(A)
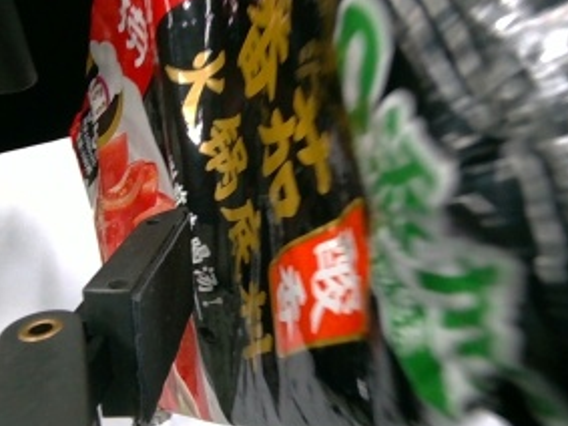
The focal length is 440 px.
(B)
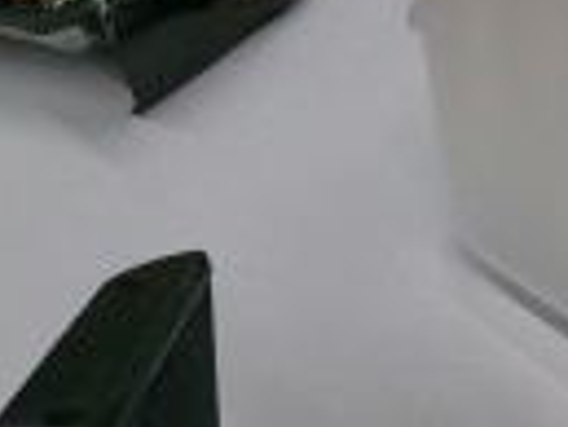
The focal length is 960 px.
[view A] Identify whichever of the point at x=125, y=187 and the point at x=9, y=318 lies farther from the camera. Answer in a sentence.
The point at x=9, y=318 is more distant.
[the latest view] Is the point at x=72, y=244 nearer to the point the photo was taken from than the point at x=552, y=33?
no
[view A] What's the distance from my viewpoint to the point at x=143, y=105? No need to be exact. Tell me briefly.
Close to 0.11m.
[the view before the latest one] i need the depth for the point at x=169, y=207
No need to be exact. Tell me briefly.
0.11m from the camera.
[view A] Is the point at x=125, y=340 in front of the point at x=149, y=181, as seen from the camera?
yes
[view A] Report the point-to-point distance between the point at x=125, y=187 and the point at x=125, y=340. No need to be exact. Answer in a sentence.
I get 0.06m.
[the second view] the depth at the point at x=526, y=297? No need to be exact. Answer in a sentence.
I'd say 0.18m.
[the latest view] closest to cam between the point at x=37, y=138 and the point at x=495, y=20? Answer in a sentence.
Pretty sure it's the point at x=495, y=20.
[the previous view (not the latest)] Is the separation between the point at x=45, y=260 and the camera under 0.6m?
yes
